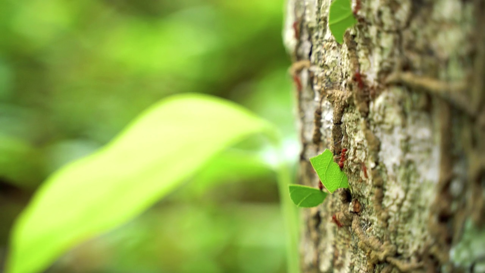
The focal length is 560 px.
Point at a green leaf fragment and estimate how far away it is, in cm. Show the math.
Location: (329, 171)
Endpoints: (318, 155), (340, 187)
Apparent size = √((340 − 318)² + (187 − 155)²) = 39 px
Real size ≈ 1.5 cm
Depth = focal length × real size / apparent size = 560 × 1.5 / 39 = 21.5 cm
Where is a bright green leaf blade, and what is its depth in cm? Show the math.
Location: (306, 195)
Endpoints: (289, 192), (324, 199)
Apparent size = √((324 − 289)² + (199 − 192)²) = 36 px
Real size ≈ 1.4 cm
Depth = focal length × real size / apparent size = 560 × 1.4 / 36 = 21.8 cm
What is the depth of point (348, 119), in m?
0.21
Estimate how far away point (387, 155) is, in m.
0.20
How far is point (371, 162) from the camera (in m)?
0.20
